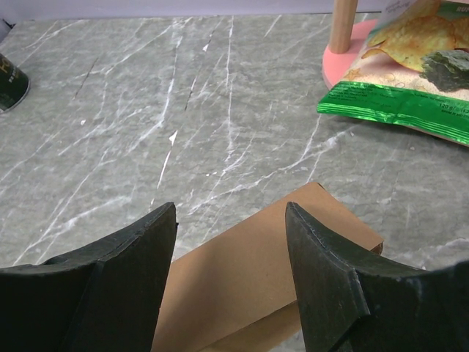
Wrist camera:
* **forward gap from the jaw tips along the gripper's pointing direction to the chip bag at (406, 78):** 8 inches
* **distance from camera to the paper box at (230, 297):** 6 inches
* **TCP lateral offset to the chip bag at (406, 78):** 7 inches right
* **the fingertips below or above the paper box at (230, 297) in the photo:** above
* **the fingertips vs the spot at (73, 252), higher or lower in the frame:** higher
